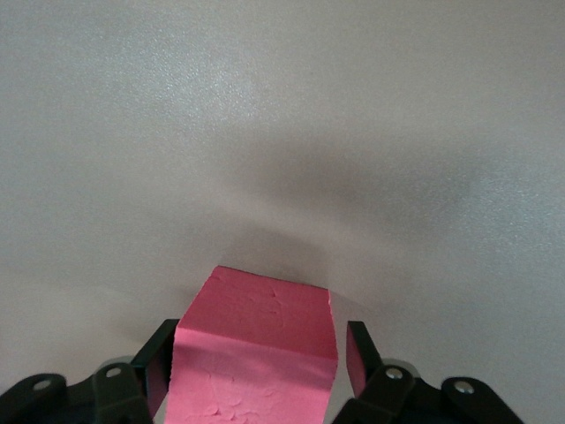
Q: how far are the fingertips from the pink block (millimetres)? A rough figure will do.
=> 40
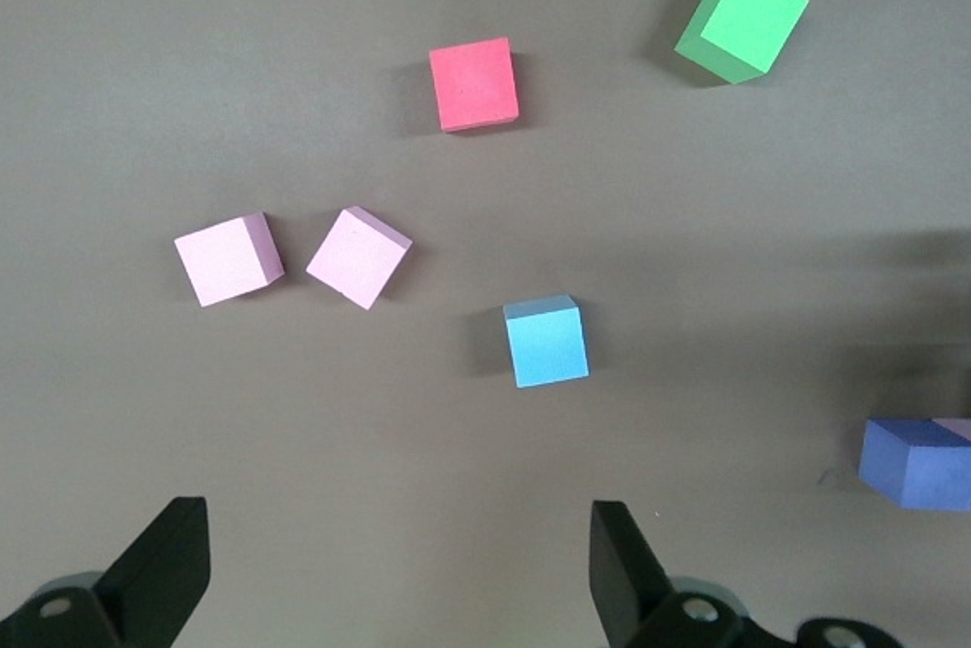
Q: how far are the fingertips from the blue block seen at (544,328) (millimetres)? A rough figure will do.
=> 385
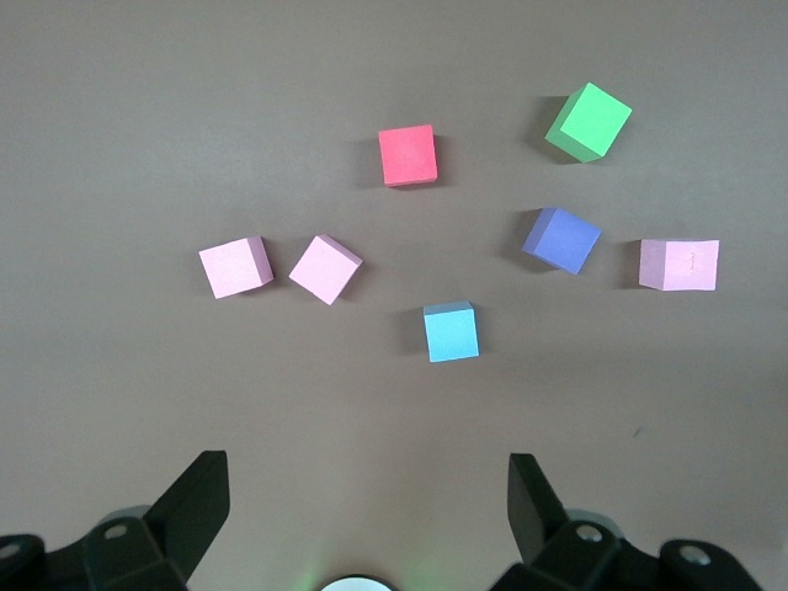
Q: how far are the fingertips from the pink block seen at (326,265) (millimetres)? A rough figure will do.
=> 423
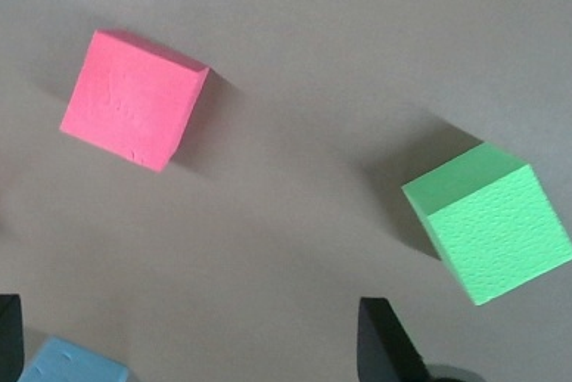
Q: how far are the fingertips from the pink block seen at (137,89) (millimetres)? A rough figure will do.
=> 171
